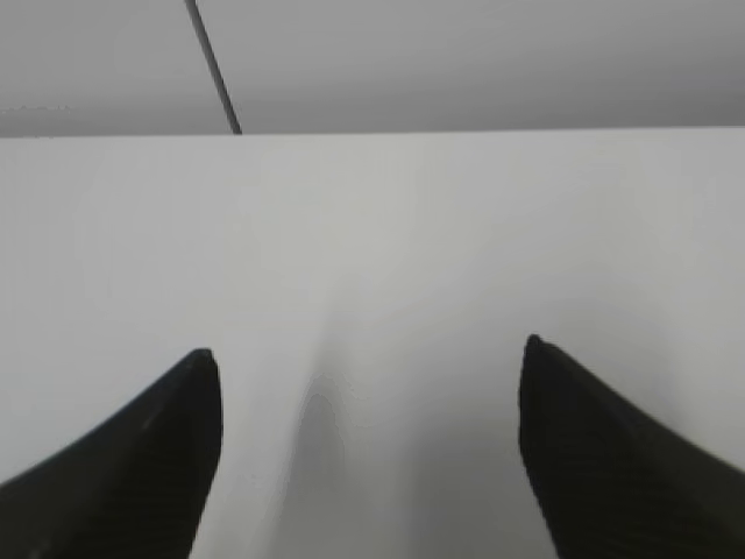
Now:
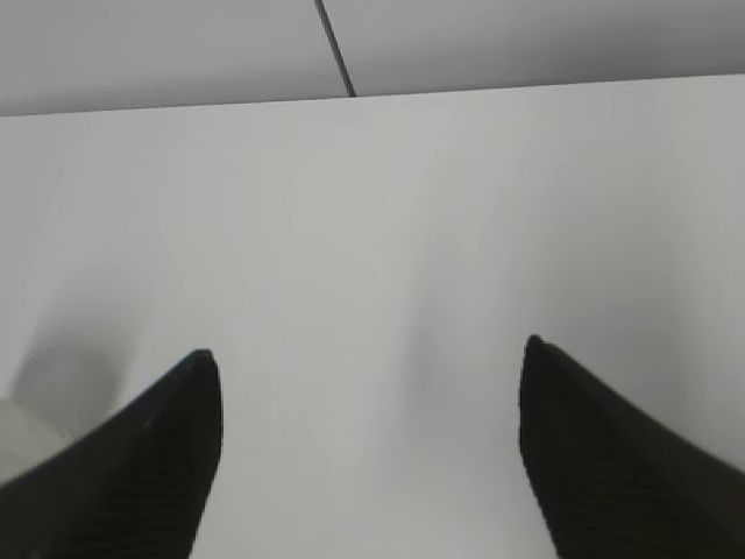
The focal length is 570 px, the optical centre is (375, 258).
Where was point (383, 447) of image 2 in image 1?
out of view
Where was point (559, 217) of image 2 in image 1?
[470, 285]
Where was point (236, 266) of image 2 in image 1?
[9, 345]
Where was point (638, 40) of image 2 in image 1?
[563, 85]
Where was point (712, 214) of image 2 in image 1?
[672, 286]
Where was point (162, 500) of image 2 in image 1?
on the gripper
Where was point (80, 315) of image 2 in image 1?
out of view
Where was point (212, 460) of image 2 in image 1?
on the gripper
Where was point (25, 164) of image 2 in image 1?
out of view
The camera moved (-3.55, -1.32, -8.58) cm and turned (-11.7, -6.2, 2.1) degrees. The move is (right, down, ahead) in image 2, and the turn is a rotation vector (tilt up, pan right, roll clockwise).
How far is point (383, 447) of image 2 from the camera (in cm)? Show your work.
Match in image 1: out of view, so can't triangulate
Depth by eye: about 25.5 cm
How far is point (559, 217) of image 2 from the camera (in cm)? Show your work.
Match in image 1: (470, 285)
Lens distortion: small
Corrected for the turn = (470, 285) rotated by (11.7, 6.2, -2.1) degrees = (535, 162)
Disparity in y = 162 - 217 = -55 px
Pixels from centre = 162 - 258 = -96 px
Depth = (focal length * move down - pixels from centre * move ahead) / disparity = (570 * (-1.32) - (-96) * (-8.58)) / (-55) = (-752.4 - 823.68) / (-55) = -1576.08 / (-55) = 28.7 cm
